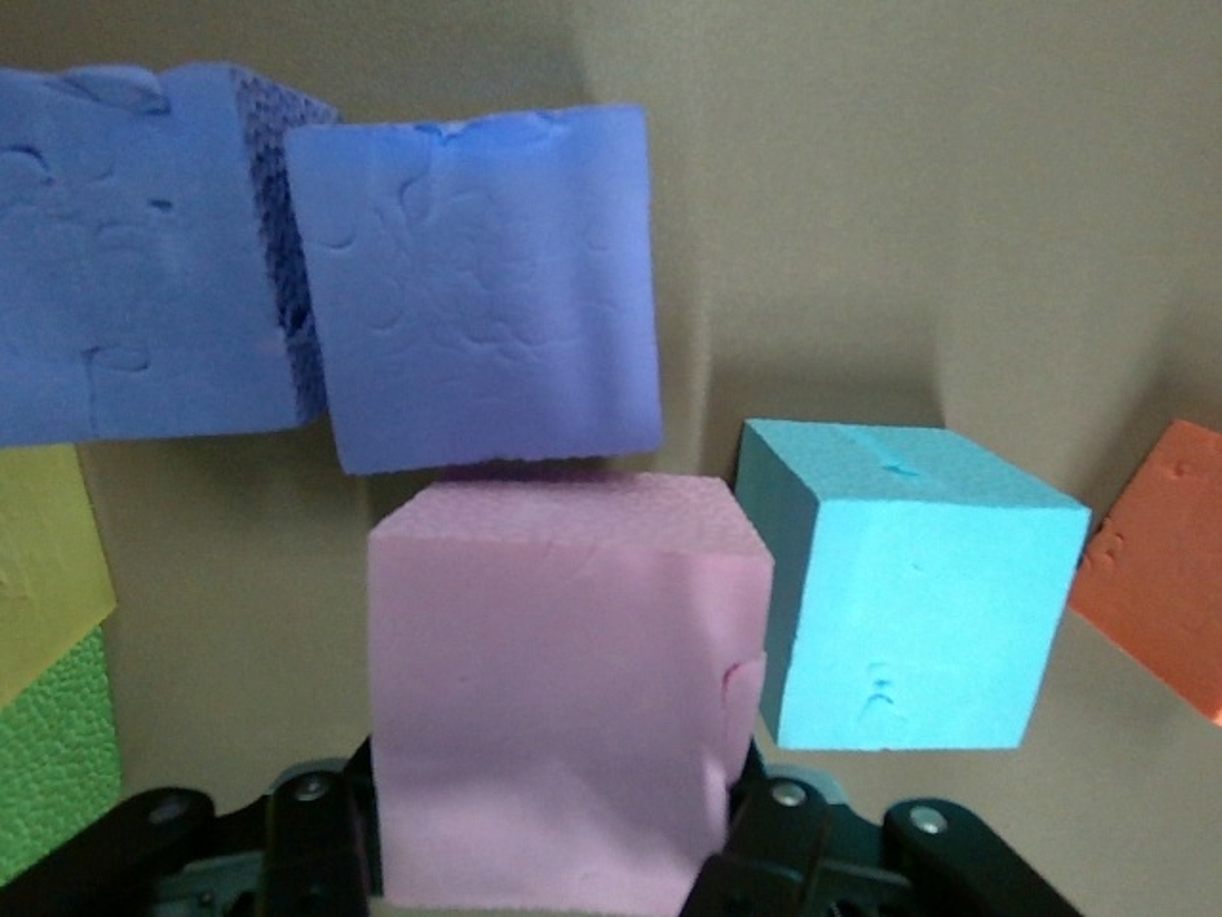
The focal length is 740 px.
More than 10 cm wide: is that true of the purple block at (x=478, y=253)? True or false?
False.
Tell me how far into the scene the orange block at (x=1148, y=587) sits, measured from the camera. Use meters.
The orange block at (x=1148, y=587) sits about 0.198 m away.
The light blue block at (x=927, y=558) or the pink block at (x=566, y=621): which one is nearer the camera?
It's the pink block.
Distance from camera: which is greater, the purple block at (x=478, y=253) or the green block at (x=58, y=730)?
It's the green block.
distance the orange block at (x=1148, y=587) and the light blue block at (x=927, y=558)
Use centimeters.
Around 9.3 cm.
